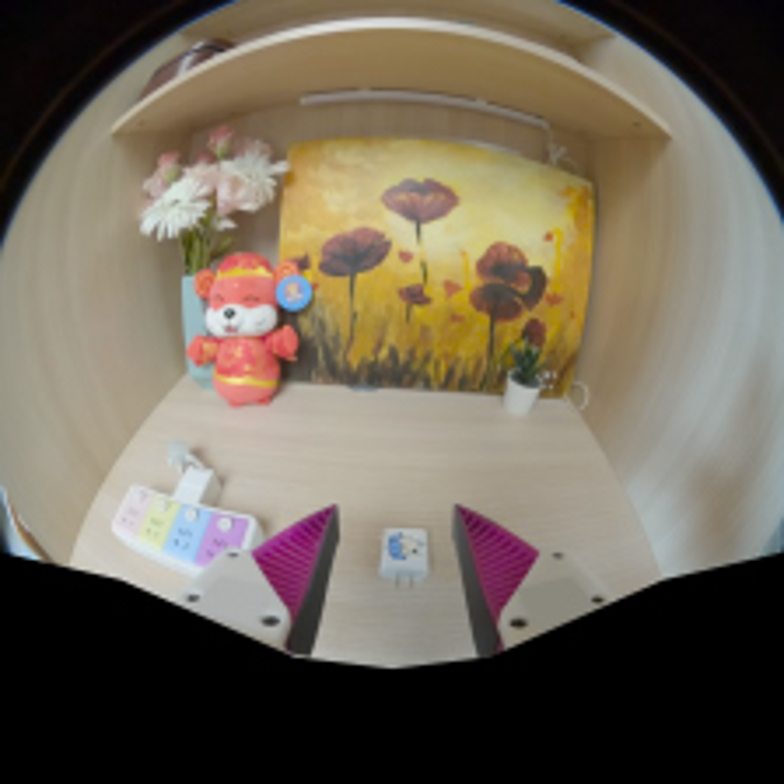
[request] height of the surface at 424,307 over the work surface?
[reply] Its height is 14.8 cm.
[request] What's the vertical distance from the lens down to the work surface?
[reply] The camera is at 30.6 cm.
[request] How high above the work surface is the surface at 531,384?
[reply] It's 5.2 cm up.
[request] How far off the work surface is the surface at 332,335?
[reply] Its height is 9.5 cm.
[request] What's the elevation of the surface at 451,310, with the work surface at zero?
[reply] Its height is 14.6 cm.
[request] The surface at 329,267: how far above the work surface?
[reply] Its height is 20.7 cm.
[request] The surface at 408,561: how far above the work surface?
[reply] Its height is 2.8 cm.
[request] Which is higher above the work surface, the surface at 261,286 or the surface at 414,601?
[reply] The surface at 261,286 is higher.
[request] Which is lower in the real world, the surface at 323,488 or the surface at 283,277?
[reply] The surface at 323,488 is lower.
